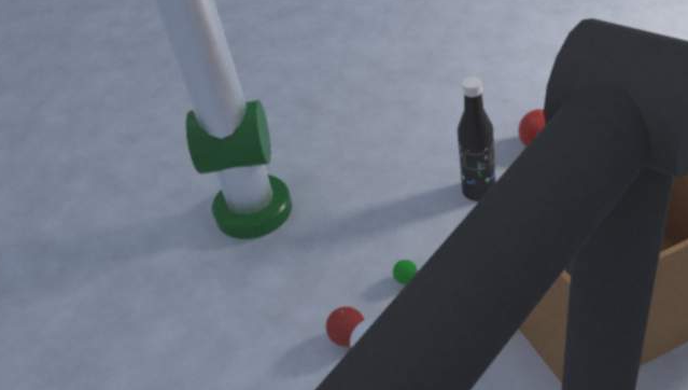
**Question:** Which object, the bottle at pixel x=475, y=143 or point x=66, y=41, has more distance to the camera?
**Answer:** point x=66, y=41

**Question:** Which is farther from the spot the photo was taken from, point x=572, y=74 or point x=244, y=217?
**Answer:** point x=244, y=217

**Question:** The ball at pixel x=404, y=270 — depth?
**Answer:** approx. 1.27 m

